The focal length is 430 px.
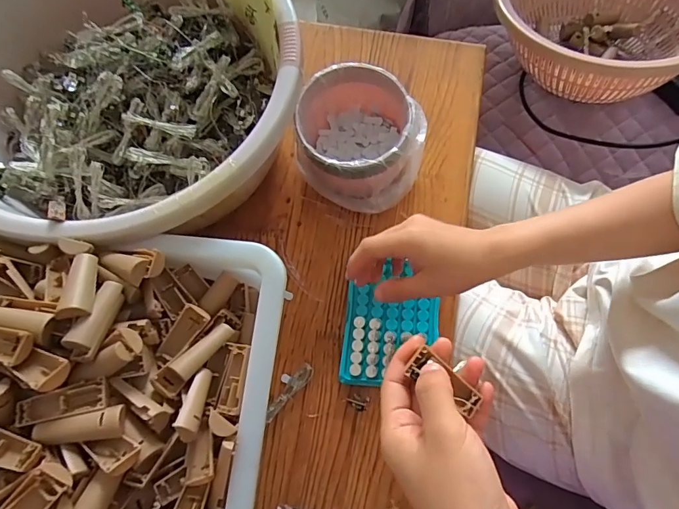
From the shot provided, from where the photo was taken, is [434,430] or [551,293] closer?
[434,430]

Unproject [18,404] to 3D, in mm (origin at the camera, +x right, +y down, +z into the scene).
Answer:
(-200, 95, 295)

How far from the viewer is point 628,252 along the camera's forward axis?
13.66 inches

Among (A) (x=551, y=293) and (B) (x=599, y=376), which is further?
(A) (x=551, y=293)

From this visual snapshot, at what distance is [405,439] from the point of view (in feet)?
0.777

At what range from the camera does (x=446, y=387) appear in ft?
0.770

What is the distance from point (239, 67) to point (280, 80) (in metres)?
0.108

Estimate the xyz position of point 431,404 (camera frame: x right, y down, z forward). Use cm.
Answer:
(5.0, 8.1, 22.8)

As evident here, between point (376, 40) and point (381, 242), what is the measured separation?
319 millimetres

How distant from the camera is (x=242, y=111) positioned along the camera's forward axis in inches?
18.21

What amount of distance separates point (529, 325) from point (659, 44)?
1.488 feet

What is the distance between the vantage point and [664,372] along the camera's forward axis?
0.986ft

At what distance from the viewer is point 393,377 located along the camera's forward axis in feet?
0.882

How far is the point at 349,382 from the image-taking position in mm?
422

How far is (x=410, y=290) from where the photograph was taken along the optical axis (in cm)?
35.4

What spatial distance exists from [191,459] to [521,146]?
1.722ft

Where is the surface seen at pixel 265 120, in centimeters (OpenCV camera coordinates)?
(-5.9, -11.1, 37.1)

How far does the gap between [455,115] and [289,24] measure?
0.709 feet

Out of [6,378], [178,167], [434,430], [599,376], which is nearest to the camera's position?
[434,430]

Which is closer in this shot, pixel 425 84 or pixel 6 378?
pixel 6 378

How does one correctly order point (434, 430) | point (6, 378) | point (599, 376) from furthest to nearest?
point (599, 376)
point (6, 378)
point (434, 430)

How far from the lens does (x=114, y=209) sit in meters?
0.418

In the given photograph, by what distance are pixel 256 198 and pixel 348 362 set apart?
0.206 meters
